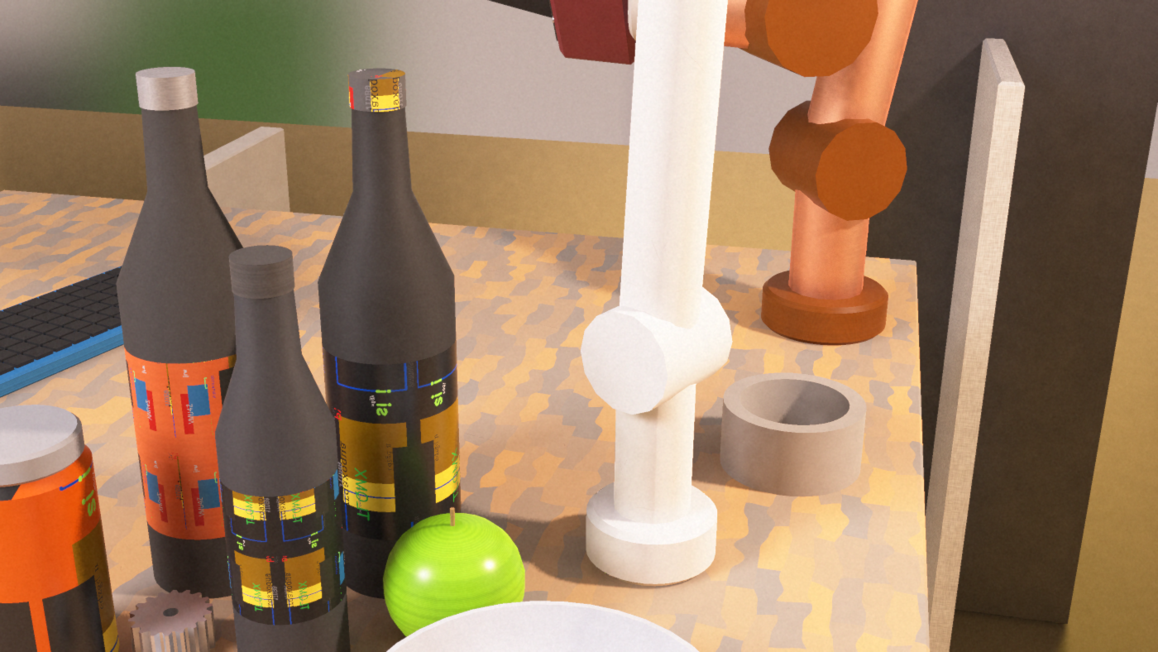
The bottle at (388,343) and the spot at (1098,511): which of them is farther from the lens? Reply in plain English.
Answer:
The more distant is the spot at (1098,511).
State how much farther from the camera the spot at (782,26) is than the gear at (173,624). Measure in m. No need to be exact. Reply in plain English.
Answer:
Approximately 0.17 metres.
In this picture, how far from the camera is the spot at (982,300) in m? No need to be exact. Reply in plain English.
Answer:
1.72 metres from the camera.
